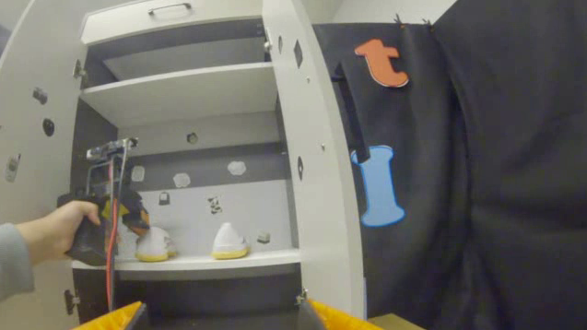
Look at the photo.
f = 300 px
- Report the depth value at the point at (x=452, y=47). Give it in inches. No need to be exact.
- 44 inches.
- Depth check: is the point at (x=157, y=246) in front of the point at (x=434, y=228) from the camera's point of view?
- Yes.
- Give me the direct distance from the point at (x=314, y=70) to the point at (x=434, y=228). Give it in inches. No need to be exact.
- 37 inches.
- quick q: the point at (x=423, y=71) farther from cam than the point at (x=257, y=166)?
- Yes.
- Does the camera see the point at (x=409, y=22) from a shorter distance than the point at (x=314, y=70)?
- No.
